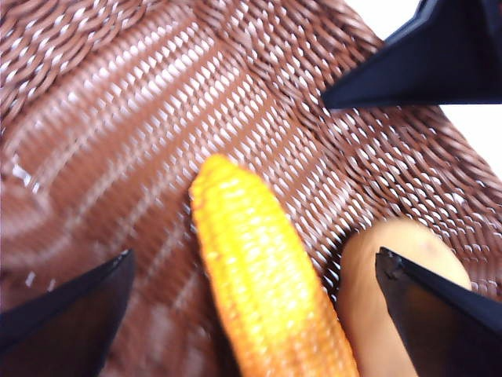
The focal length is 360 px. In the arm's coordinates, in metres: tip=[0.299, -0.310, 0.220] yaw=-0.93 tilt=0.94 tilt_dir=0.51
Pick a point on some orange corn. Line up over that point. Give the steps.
Orange corn: at (263, 282)
Spot straight below the gripper: (247, 281)
Gap right in the picture: about 0.007 m
Gap up in the picture: about 0.000 m
Picture right, in the arm's axes = (cos(yaw), sin(yaw)) = (cos(-0.93), sin(-0.93)) = (0.598, -0.802)
Picture up, in the arm's axes = (-sin(yaw), cos(yaw)) = (0.802, 0.598)
Move = gap right * picture right + gap up * picture up = 0.007 * (0.598, -0.802) + 0.000 * (0.802, 0.598) = (0.004, -0.006) m
Target = tip + move = (0.299, -0.310) + (0.004, -0.006) = (0.303, -0.316) m
Distance to move = sqrt(0.004^2 + (-0.006)^2) = 0.007 m
Lined up before the move (within 0.02 m)? 0.007 < 0.02, so yes
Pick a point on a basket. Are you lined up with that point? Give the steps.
Basket: at (156, 118)
Spot straight below the gripper: (247, 281)
Gap right in the picture: about -0.050 m
Gap up in the picture: about 0.090 m
Picture right, in the arm's axes = (cos(yaw), sin(yaw)) = (cos(-0.93), sin(-0.93)) = (0.598, -0.802)
Picture up, in the arm's axes = (-sin(yaw), cos(yaw)) = (0.802, 0.598)
Move = gap right * picture right + gap up * picture up = -0.050 * (0.598, -0.802) + 0.090 * (0.802, 0.598) = (0.042, 0.094) m
Target = tip + move = (0.299, -0.310) + (0.042, 0.094) = (0.341, -0.216) m
Distance to move = sqrt(0.042^2 + 0.094^2) = 0.103 m
Lined up (within 0.02 m)? 0.103 >= 0.02, so no
